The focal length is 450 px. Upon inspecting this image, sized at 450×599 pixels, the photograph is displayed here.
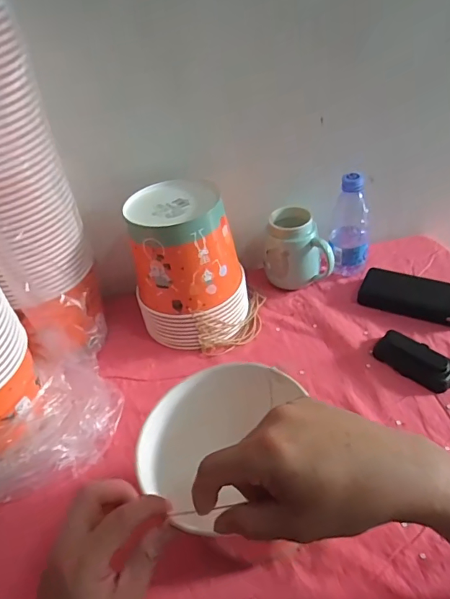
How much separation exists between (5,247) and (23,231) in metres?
0.027

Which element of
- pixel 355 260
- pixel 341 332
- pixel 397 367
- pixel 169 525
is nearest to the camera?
pixel 169 525

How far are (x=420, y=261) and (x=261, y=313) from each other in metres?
0.293

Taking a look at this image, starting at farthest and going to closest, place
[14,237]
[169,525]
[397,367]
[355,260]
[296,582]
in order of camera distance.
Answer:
[355,260], [397,367], [14,237], [296,582], [169,525]

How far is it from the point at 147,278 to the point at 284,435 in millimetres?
399

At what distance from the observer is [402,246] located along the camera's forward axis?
799mm

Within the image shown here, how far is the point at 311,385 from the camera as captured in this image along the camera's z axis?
59.5 cm

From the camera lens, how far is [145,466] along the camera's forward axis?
15.60 inches

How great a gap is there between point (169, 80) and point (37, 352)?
0.413m

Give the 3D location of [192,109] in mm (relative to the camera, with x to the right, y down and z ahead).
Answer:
(-47, -276, 680)

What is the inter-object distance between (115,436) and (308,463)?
1.221 ft

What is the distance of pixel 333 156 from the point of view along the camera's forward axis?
68.6 centimetres

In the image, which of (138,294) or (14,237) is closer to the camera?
(14,237)

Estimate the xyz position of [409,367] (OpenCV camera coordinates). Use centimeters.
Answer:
(24.2, 9.0, 58.2)

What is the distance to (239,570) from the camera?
0.427 metres

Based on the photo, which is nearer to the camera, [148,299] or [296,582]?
[296,582]

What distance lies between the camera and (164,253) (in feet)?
1.909

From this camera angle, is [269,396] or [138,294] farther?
[138,294]

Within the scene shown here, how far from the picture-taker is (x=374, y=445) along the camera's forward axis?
10.39 inches

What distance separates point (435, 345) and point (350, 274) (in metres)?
0.198

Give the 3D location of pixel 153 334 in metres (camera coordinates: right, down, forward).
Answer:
(-0.110, 0.054, 0.695)

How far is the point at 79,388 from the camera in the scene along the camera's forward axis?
1.928 ft

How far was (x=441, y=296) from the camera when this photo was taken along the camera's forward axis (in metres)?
0.664
